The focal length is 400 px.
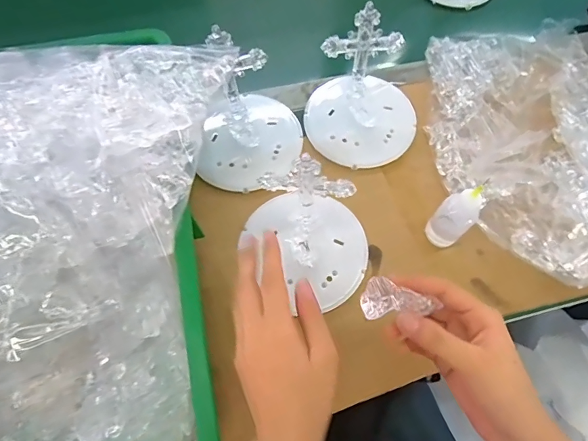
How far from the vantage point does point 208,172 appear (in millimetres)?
447

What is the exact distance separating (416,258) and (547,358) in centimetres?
30.5

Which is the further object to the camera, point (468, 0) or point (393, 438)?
point (468, 0)

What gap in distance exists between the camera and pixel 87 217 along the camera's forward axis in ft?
1.048

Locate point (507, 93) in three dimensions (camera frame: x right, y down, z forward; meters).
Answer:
(0.260, -0.156, 0.479)

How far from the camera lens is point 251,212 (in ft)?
1.432

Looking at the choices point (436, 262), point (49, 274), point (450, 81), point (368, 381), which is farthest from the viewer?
point (450, 81)

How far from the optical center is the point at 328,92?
48.9cm

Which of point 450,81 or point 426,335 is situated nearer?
point 426,335

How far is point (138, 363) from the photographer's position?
33.3 centimetres

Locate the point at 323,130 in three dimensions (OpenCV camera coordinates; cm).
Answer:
(3.4, -10.4, 46.8)

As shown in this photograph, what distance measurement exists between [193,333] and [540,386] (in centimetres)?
50.4

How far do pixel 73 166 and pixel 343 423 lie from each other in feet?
1.226

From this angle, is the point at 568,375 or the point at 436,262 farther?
the point at 568,375

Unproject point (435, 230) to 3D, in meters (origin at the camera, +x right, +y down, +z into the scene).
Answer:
(0.145, 0.011, 0.407)

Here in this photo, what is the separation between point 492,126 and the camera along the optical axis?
415 millimetres

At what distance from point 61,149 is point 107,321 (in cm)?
15.0

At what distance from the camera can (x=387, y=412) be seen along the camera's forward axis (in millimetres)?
466

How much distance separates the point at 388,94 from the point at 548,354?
424mm

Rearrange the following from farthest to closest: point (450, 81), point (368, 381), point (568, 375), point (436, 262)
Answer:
point (568, 375)
point (450, 81)
point (436, 262)
point (368, 381)

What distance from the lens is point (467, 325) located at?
28.6 cm

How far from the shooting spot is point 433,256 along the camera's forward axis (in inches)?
16.34

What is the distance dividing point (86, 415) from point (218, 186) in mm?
236
